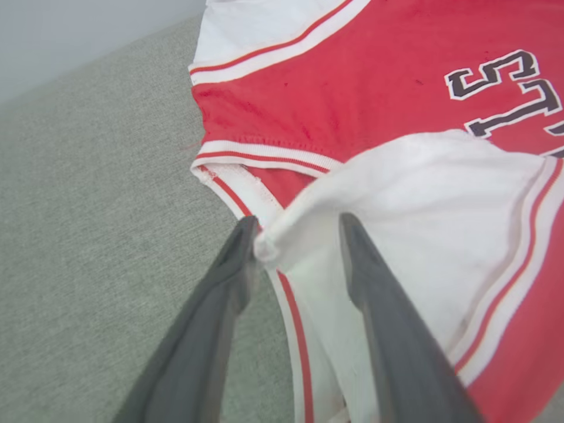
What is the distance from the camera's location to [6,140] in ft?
0.797

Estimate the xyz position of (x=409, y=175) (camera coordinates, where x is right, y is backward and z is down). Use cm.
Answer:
(6.3, -13.7, -1.8)

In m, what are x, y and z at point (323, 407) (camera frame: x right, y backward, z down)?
(0.018, -0.122, 0.083)

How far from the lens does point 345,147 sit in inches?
6.49

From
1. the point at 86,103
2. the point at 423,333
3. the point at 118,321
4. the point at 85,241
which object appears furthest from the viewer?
the point at 86,103

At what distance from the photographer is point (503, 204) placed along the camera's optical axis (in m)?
0.131

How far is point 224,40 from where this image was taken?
0.218m

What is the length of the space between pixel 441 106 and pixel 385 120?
1.46 inches

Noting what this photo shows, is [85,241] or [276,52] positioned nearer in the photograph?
[85,241]

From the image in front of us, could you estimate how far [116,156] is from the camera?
0.202 metres

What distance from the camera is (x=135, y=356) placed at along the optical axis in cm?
14.6

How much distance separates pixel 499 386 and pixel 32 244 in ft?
0.839

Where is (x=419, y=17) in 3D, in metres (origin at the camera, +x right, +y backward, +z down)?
(0.104, -0.202, -0.148)

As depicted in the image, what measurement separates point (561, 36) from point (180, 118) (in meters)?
0.276

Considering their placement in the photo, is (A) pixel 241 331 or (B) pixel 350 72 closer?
(A) pixel 241 331

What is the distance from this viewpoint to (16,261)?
0.183 metres

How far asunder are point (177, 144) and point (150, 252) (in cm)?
7.2

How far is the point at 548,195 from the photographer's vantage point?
12.6 cm

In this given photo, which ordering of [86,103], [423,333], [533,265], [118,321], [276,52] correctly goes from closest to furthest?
[423,333] < [533,265] < [118,321] < [276,52] < [86,103]

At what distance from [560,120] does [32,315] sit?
0.319 metres

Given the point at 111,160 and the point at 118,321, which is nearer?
the point at 118,321

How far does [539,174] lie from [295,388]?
156mm

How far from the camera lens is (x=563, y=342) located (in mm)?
111
